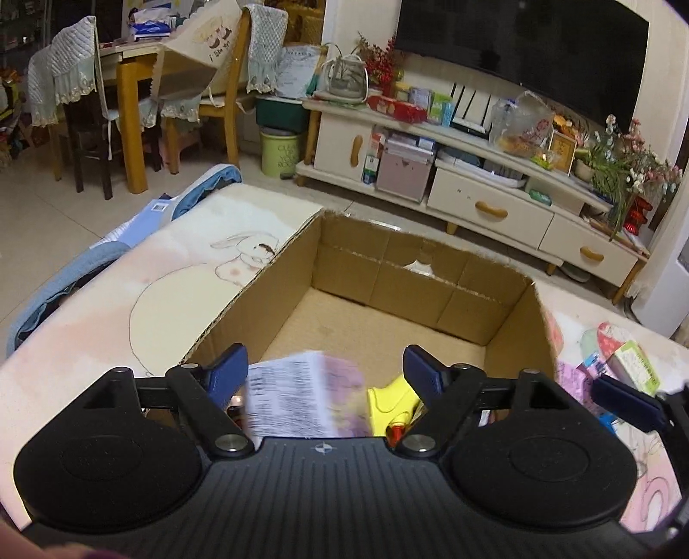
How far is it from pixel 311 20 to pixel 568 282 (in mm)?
1818

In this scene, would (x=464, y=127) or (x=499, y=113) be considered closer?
(x=499, y=113)

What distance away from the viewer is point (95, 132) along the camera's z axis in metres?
1.243

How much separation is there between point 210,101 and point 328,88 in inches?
22.20

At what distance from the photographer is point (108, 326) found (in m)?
0.279

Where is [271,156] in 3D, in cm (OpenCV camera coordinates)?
(-27.8, -59.9, 153.5)

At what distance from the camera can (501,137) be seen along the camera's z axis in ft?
3.373

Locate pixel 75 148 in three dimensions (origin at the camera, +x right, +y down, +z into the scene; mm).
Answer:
(-1438, -722, 1299)

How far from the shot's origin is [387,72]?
123.1cm

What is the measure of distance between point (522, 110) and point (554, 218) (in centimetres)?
43.8

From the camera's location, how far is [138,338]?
27.7cm

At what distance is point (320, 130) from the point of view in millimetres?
1330

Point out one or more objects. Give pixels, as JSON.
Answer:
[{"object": "box", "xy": [388, 275]}]

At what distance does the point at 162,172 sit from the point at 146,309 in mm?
1534

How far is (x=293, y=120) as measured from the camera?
4.606ft

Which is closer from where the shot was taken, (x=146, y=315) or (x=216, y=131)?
(x=146, y=315)

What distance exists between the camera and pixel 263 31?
110.0 cm

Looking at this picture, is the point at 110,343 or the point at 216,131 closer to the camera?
the point at 110,343
